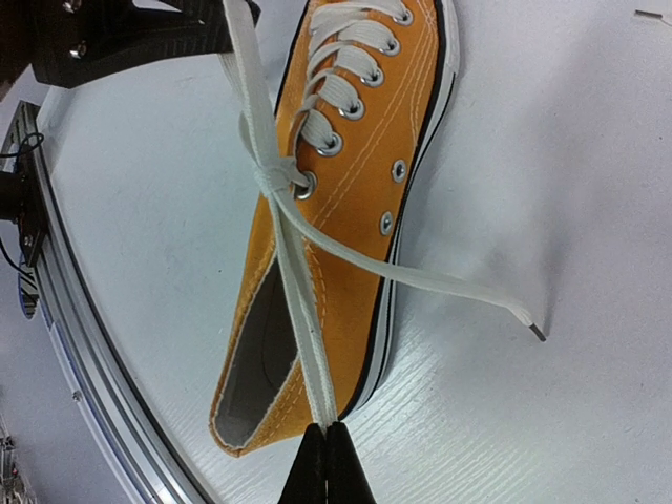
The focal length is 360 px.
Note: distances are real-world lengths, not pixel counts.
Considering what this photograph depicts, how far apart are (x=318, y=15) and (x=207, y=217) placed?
0.457ft

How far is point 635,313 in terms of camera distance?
11.7cm

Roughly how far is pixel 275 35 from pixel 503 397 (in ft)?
0.816

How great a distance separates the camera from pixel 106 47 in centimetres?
10.1

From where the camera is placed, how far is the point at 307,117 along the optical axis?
4.84 inches

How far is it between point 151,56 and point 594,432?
24.1 cm

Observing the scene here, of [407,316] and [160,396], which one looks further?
[160,396]

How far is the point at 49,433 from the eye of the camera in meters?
0.337

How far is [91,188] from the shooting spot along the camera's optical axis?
0.301 m

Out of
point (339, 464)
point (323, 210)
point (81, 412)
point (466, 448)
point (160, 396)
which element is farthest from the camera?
point (81, 412)

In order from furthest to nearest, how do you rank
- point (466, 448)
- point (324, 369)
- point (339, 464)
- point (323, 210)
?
point (466, 448) > point (323, 210) > point (324, 369) > point (339, 464)

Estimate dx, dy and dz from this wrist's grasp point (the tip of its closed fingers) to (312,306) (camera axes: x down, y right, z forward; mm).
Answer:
(-37, -7, 4)

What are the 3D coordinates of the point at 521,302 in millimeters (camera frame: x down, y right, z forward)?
(22, 84, 142)

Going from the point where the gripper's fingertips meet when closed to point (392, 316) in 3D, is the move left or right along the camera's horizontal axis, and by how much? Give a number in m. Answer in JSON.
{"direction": "right", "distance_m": 0.027}

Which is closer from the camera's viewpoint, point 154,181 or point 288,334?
point 288,334

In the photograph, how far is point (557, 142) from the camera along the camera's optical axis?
0.449 feet

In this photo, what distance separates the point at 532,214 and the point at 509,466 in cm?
11.9

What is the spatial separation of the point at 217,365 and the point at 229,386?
0.094m

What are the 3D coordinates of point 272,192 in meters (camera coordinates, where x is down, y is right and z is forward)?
(-0.017, -0.016, 0.102)

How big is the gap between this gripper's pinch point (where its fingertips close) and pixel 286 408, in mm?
28

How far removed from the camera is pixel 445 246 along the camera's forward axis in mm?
159

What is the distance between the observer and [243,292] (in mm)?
143

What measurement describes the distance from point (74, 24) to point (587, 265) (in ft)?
0.719

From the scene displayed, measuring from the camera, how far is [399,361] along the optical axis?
165mm

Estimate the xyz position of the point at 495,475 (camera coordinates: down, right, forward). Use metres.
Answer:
(0.107, 0.080, 0.139)

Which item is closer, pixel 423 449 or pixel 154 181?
pixel 423 449

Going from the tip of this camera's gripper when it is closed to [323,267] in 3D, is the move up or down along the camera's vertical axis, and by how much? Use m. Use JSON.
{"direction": "up", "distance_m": 0.047}
